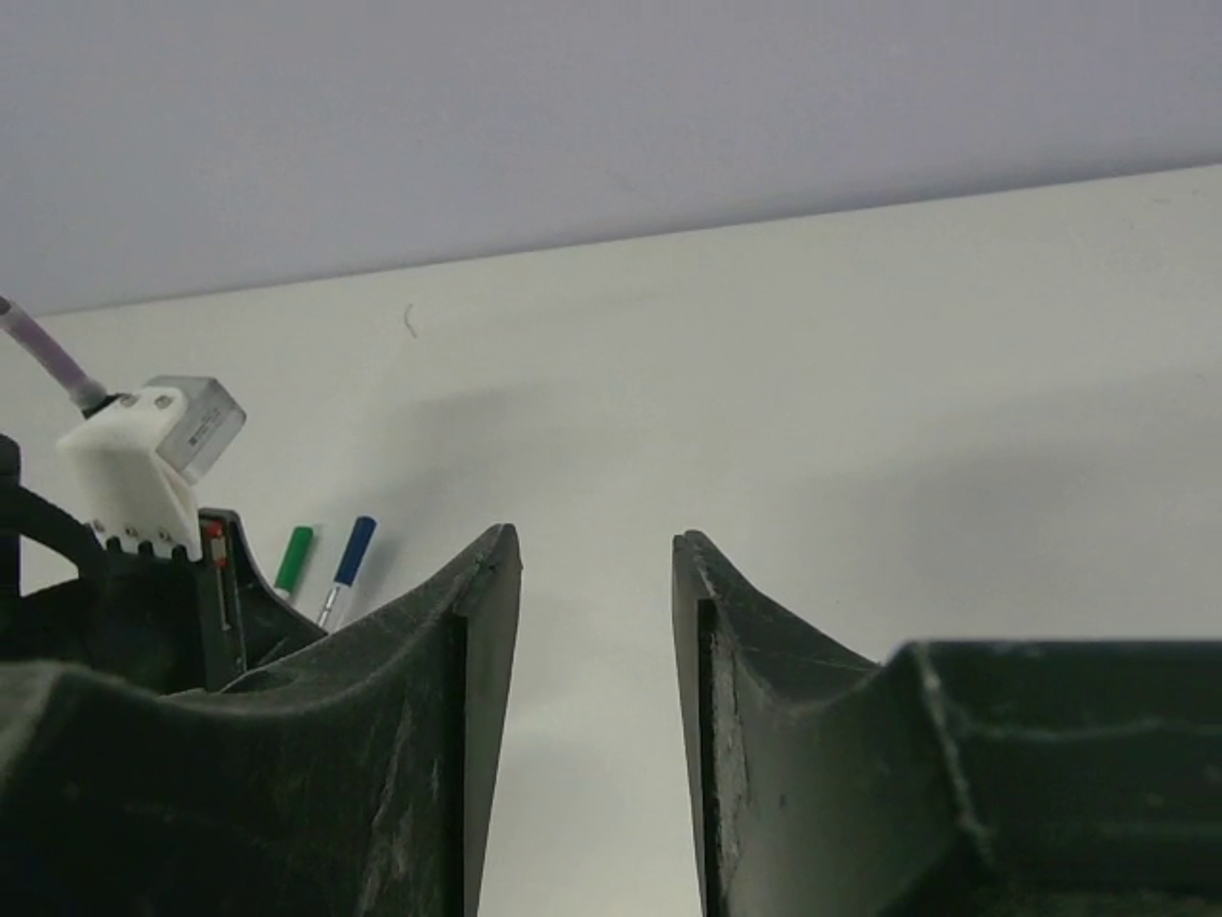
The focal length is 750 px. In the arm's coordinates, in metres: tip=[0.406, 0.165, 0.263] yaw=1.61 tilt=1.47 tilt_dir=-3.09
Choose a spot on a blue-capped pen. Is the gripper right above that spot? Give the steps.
Blue-capped pen: at (363, 530)
Where the gripper would land: (724, 775)
Offset right in the picture ~ -0.206 m
Offset up in the picture ~ 0.143 m
Picture right, in the arm's axes = (cos(yaw), sin(yaw)) = (cos(1.61), sin(1.61)) = (-0.039, 0.999)
Picture up, in the arm's axes = (-sin(yaw), cos(yaw)) = (-0.999, -0.039)
Move = offset right * picture right + offset up * picture up = -0.206 * (-0.039, 0.999) + 0.143 * (-0.999, -0.039) = (-0.135, -0.211) m
Target = tip + move = (0.406, 0.165) + (-0.135, -0.211) = (0.271, -0.046) m
Distance to move = sqrt((-0.135)**2 + (-0.211)**2) = 0.250 m
Lined up (within 0.02 m)? 0.250 >= 0.02, so no
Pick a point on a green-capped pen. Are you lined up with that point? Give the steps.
Green-capped pen: at (302, 535)
Where the gripper would land: (724, 775)
Offset right in the picture ~ -0.249 m
Offset up in the picture ~ 0.144 m
Picture right, in the arm's axes = (cos(yaw), sin(yaw)) = (cos(1.61), sin(1.61)) = (-0.039, 0.999)
Picture up, in the arm's axes = (-sin(yaw), cos(yaw)) = (-0.999, -0.039)
Move = offset right * picture right + offset up * picture up = -0.249 * (-0.039, 0.999) + 0.144 * (-0.999, -0.039) = (-0.134, -0.254) m
Target = tip + move = (0.406, 0.165) + (-0.134, -0.254) = (0.272, -0.089) m
Distance to move = sqrt((-0.134)**2 + (-0.254)**2) = 0.287 m
Lined up (within 0.02 m)? 0.287 >= 0.02, so no
